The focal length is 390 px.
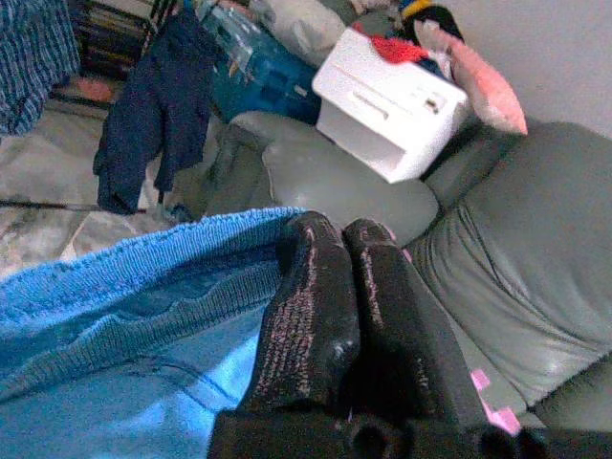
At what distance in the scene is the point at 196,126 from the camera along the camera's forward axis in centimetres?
88.5

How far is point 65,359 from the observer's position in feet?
0.338

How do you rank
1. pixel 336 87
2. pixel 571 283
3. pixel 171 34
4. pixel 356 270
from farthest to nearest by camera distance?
pixel 336 87 → pixel 571 283 → pixel 171 34 → pixel 356 270

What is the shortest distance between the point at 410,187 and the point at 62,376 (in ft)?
3.625

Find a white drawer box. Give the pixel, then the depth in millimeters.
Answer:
(393, 99), 975 millimeters

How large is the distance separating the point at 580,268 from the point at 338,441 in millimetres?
1010

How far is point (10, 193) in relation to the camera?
113.1 centimetres

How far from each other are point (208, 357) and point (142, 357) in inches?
0.73

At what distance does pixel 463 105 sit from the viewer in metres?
0.970

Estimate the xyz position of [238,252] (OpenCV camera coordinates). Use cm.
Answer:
(-2.0, 0.8, 11.4)

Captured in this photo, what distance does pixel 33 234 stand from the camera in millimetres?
1064

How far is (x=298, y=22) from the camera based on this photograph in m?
1.139

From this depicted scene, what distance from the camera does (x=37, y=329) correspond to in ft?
0.347

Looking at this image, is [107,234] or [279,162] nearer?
[279,162]

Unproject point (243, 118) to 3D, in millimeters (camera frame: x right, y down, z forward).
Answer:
(-173, -298, 1070)

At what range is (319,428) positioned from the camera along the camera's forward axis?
0.055 m

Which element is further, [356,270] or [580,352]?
[580,352]

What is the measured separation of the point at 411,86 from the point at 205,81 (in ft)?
1.621
